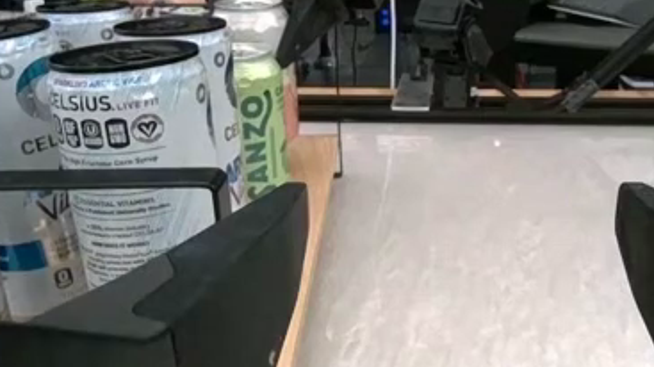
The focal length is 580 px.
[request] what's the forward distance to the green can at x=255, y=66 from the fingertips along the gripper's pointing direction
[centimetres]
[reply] Roughly 26.6 cm.
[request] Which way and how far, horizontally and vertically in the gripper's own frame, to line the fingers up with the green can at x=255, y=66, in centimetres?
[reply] Left 11.0 cm, down 4.9 cm.
